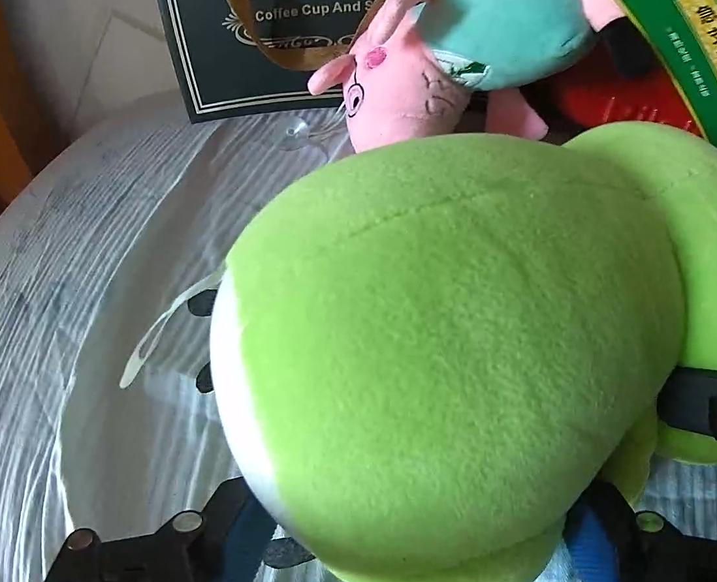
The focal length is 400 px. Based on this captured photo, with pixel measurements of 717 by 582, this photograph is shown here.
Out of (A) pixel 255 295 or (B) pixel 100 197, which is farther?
(B) pixel 100 197

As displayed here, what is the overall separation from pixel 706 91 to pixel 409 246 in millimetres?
217

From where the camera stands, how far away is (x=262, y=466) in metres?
0.070

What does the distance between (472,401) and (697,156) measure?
0.111 m

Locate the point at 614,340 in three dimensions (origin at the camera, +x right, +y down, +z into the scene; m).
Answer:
(0.050, 0.009, 0.067)

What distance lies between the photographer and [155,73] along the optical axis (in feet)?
1.245

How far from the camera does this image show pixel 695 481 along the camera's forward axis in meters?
0.116

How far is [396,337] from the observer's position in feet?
0.214

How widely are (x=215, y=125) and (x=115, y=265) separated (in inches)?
6.15

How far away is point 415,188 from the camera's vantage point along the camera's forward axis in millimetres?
73

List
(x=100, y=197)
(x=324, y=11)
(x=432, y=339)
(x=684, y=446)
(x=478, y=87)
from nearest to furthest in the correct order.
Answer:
1. (x=432, y=339)
2. (x=684, y=446)
3. (x=478, y=87)
4. (x=324, y=11)
5. (x=100, y=197)

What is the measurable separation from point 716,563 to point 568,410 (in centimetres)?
5.3

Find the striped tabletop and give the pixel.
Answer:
[24,352]

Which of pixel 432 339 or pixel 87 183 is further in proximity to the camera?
pixel 87 183

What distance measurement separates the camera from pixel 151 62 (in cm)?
36.8

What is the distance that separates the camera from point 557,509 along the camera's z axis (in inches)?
2.65

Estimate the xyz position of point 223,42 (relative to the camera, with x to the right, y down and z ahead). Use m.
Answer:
(-0.112, -0.196, 0.258)

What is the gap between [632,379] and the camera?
0.069 metres
